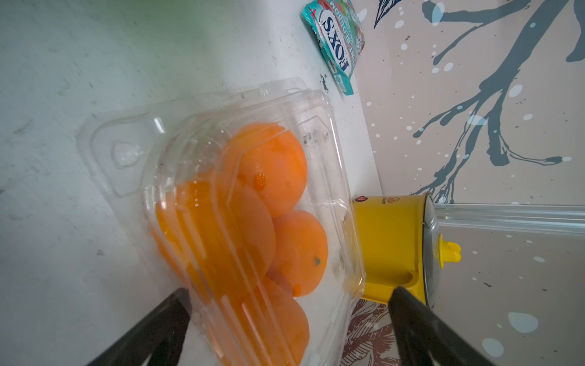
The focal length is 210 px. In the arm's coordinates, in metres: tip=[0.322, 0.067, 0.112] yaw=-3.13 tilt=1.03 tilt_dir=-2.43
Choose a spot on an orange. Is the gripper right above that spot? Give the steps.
Orange: at (299, 262)
Going straight down, the gripper lands at: (190, 261)
Error right in the image ≈ 0.056 m
Error up in the image ≈ -0.001 m
Image right, in the arm's axes = (cos(yaw), sin(yaw)) = (cos(-3.13), sin(-3.13)) = (-1.000, -0.012)
Image up, in the arm's axes = (-sin(yaw), cos(yaw)) = (0.012, -1.000)
Move = error right * image right + error up * image up = 0.056 * (-1.000, -0.012) + (-0.001) * (0.012, -1.000) = (-0.056, 0.000) m
Goal = tip + move = (0.322, 0.067) + (-0.056, 0.000) = (0.266, 0.067) m
Distance to move = sqrt((-0.056)^2 + 0.000^2) = 0.056 m
Lined up (within 0.02 m)? 0.056 >= 0.02, so no
